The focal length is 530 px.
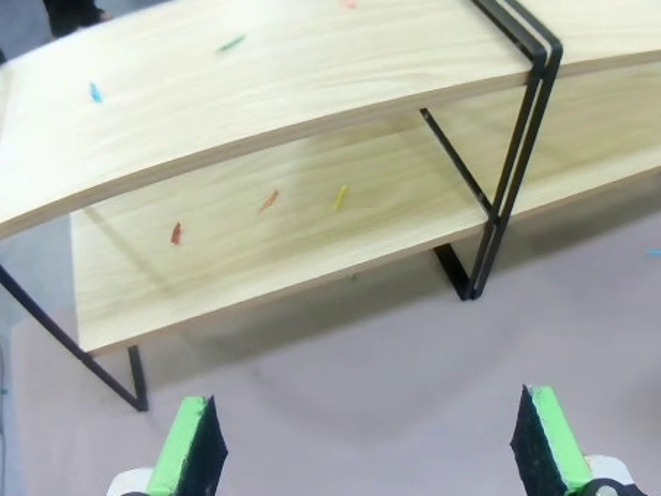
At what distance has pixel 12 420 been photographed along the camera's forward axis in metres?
1.327

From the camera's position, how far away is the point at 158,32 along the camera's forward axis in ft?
1.275

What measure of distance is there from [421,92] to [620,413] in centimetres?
44.8

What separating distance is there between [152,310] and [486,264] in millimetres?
339

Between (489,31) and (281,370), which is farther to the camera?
(281,370)

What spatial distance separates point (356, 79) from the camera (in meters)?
0.339

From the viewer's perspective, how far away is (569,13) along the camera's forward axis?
38.1cm

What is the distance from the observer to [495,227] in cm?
49.4

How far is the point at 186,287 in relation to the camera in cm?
46.9

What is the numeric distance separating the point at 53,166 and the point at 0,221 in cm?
5.1

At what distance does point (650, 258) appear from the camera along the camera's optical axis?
636 mm

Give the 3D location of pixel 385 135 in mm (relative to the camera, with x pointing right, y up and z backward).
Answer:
(59, 122, -564)

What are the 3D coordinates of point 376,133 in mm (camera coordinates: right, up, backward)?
(49, 123, -564)

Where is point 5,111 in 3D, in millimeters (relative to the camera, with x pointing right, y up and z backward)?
(-259, 109, -358)

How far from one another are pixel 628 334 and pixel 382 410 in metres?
0.320

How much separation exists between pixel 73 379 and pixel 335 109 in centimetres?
48.6

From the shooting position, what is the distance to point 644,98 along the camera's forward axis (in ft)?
1.903

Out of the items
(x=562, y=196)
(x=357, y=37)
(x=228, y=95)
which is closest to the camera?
(x=228, y=95)

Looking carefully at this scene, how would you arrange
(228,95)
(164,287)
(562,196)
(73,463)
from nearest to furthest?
(228,95)
(164,287)
(562,196)
(73,463)

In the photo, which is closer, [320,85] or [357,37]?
[320,85]

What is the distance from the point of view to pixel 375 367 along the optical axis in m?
0.583

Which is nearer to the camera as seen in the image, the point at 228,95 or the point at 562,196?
the point at 228,95

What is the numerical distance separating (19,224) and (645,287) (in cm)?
69.1
